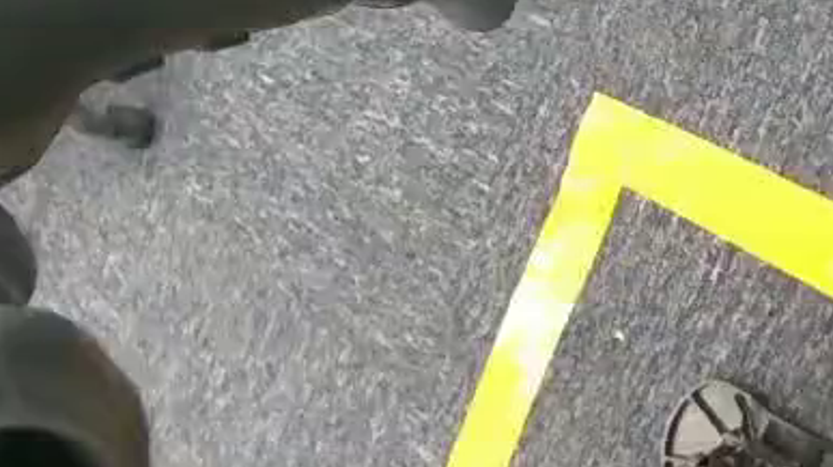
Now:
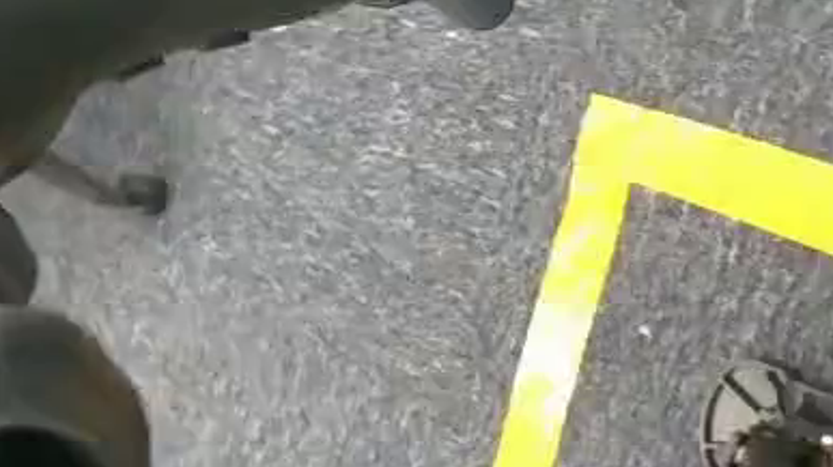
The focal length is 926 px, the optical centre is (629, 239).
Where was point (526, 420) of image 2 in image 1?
[491, 406]
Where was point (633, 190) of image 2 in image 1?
[624, 194]
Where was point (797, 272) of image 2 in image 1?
[777, 299]
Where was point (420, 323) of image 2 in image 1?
[396, 295]
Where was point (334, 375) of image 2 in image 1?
[305, 334]
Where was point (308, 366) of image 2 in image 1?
[280, 322]
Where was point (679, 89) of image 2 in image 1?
[682, 100]
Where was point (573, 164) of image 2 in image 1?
[567, 160]
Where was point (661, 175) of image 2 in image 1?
[654, 183]
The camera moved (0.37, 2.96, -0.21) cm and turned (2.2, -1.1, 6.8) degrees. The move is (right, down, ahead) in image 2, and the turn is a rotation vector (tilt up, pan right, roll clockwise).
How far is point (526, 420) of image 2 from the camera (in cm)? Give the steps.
In image 1: (491, 406)
Lens distortion: small
Without the rotation = (491, 406) rotated by (-2.2, 1.1, -6.8) degrees = (531, 457)
Disparity in y = 457 - 420 = 37 px
Pixels from centre = 457 - 239 = 218 px
Depth = (focal length × move down - pixels from centre × move ahead) / disparity = (926 × 2.96 - 218 × (-0.21)) / 37 = (2740.96 - (-45.78)) / 37 = 2786.74 / 37 = 75.3 cm
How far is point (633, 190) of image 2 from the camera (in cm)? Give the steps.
In image 1: (624, 194)
Lens distortion: small
Without the rotation = (624, 194) rotated by (-2.2, 1.1, -6.8) degrees = (639, 229)
Disparity in y = 229 - 190 = 39 px
Pixels from centre = 229 - 239 = -10 px
Depth = (focal length × move down - pixels from centre × move ahead) / disparity = (926 × 2.96 - (-10) × (-0.21)) / 39 = (2740.96 - 2.1) / 39 = 2738.86 / 39 = 70.2 cm
